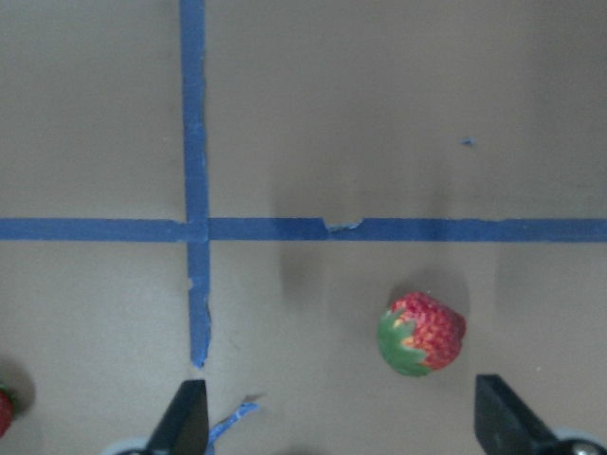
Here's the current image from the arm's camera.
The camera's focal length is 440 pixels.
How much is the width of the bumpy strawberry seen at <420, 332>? about 30mm
